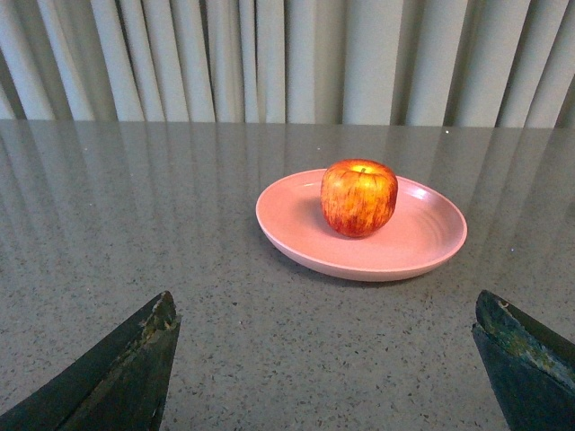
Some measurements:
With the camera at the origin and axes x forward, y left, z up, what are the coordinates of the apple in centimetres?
(30.0, -5.9, 2.3)
